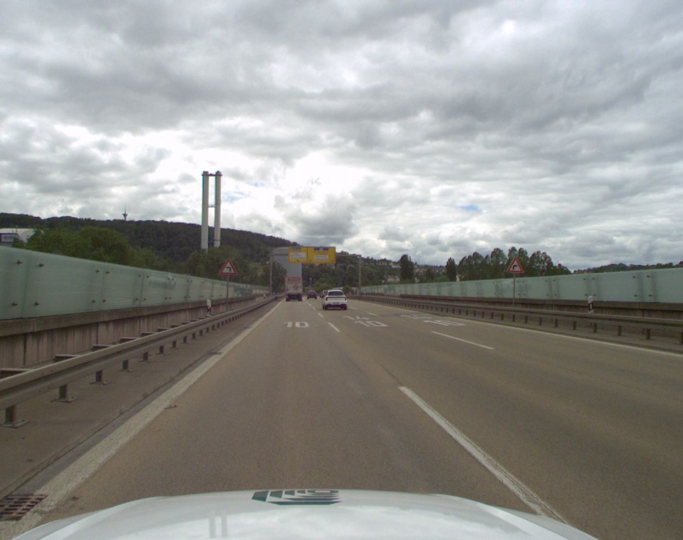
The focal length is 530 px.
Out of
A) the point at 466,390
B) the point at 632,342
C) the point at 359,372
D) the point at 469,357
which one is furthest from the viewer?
the point at 632,342

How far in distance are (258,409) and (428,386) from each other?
10.1 ft

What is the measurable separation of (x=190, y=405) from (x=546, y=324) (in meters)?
19.0

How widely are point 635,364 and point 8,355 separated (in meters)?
11.4

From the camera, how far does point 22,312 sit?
7512 millimetres

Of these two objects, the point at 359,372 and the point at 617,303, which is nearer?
the point at 359,372

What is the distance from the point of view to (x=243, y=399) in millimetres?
7456

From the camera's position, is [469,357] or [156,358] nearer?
[156,358]

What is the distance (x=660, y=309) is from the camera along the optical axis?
17.1 m

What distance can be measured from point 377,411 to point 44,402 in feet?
14.2

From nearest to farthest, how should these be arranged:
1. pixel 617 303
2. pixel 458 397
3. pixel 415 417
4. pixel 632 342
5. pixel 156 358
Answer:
pixel 415 417
pixel 458 397
pixel 156 358
pixel 632 342
pixel 617 303

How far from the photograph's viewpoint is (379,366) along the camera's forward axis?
1086 centimetres

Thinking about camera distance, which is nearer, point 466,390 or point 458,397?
point 458,397

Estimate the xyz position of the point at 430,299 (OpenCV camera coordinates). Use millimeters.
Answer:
(7016, 2386, 44330)

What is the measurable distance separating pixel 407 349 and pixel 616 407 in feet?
23.7

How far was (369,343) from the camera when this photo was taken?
15583mm

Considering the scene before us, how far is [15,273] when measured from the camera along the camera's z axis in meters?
7.25

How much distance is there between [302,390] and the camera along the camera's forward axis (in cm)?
825

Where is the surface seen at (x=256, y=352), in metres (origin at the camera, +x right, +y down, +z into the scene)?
(-2.30, 2.11, 13.57)

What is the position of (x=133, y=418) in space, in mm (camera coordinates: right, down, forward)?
(-2594, 1805, 6227)

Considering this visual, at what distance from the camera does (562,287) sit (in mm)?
23077

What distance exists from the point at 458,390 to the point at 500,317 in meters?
21.5

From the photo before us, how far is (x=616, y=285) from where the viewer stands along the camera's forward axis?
1926 centimetres
